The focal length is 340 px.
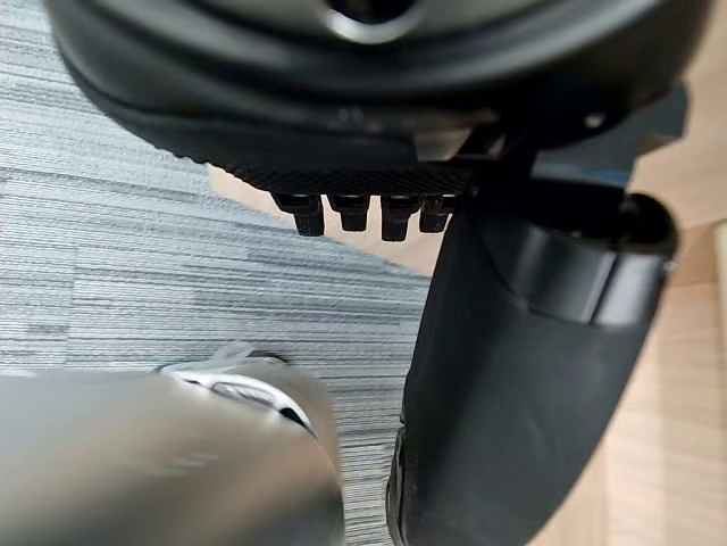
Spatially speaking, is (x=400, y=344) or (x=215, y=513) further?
(x=400, y=344)

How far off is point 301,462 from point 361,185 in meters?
0.112

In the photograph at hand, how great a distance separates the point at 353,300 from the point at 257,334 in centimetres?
17.6

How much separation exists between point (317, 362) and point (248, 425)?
0.426m

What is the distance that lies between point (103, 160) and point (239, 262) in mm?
245

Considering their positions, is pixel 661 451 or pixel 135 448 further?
pixel 661 451

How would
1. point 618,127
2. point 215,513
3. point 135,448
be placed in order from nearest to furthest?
point 618,127, point 215,513, point 135,448

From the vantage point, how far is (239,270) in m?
0.561

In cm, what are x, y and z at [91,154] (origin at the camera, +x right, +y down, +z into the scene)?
(-43.4, -20.4, 50.6)

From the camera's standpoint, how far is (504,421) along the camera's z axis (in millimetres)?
52

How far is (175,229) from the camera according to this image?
53.7 centimetres

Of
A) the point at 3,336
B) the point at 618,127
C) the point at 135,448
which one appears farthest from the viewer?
the point at 3,336

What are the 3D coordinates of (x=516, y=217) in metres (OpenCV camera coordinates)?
(0.018, -0.010, 0.045)

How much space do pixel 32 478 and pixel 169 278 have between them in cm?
52.8

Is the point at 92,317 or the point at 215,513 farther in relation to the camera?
the point at 92,317

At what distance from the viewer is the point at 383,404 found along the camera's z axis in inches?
24.17

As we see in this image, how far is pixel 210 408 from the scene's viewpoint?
0.169 m

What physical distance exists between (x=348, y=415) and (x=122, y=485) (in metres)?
0.546

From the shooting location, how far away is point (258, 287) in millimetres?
567

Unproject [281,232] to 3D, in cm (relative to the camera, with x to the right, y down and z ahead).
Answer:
(-17.1, -10.0, 59.2)

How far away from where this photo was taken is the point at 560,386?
48 millimetres

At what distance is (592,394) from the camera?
0.048 metres

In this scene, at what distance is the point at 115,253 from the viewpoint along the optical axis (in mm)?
505
